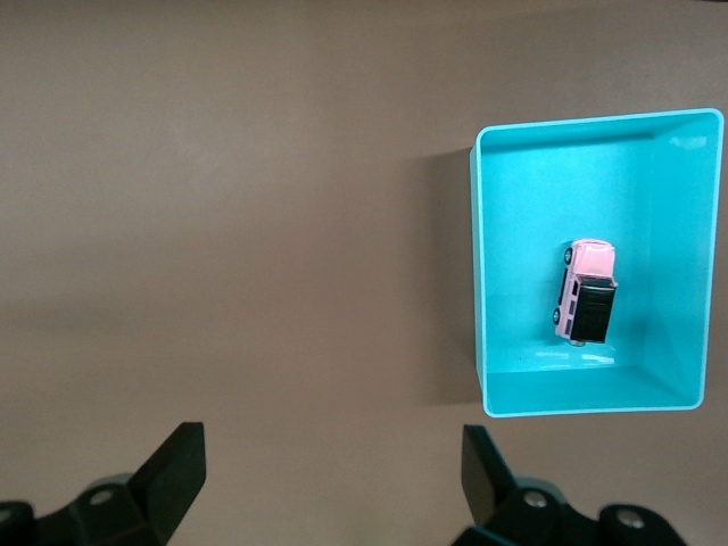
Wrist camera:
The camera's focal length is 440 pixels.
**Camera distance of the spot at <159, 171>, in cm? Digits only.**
56.2

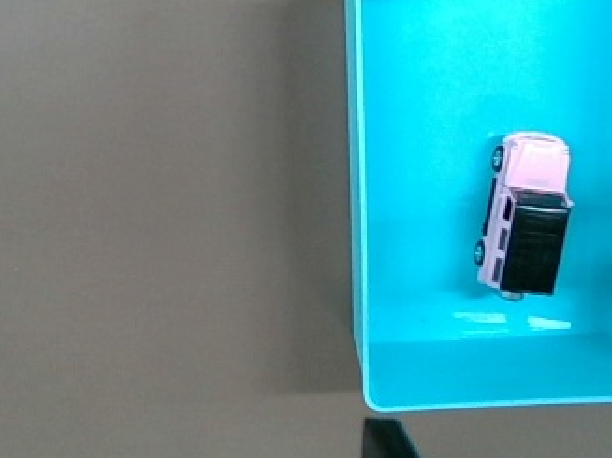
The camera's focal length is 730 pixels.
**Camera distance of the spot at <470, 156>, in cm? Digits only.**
59.8

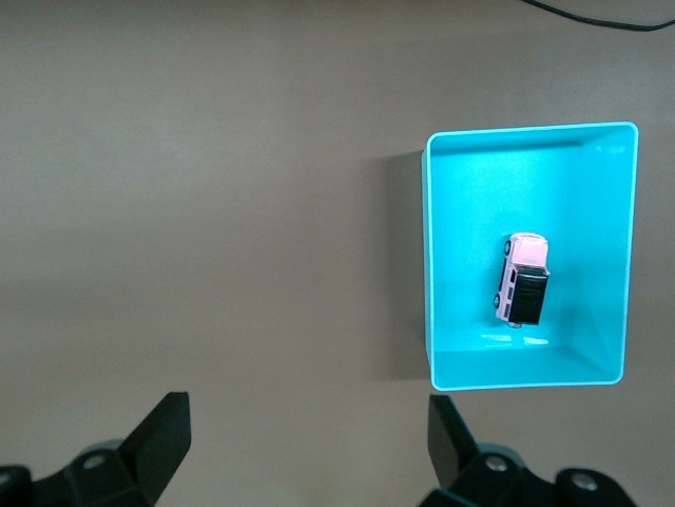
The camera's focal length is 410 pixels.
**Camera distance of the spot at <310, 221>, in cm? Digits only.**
58.1

